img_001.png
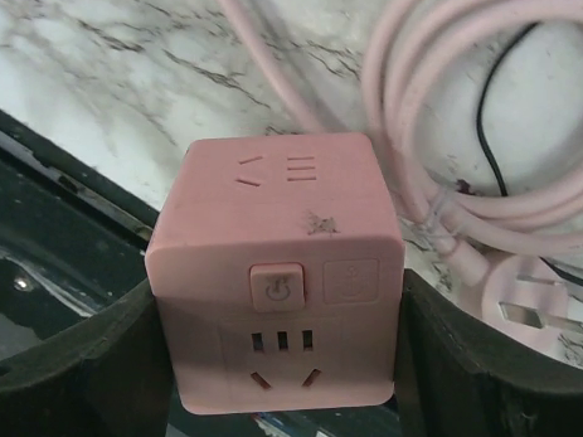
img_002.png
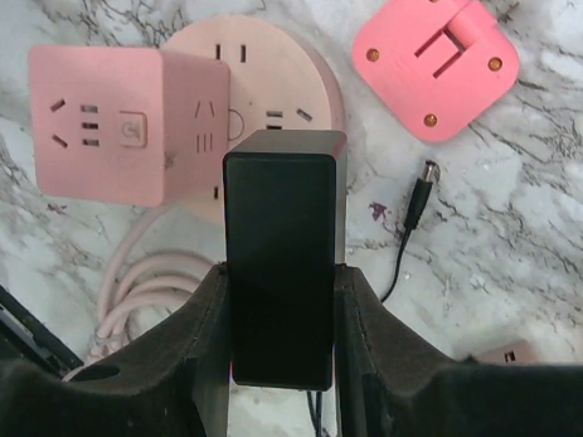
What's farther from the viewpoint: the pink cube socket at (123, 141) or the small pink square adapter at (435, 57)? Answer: the small pink square adapter
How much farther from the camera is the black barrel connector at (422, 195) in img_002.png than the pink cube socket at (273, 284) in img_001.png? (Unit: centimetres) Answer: 13.0 centimeters
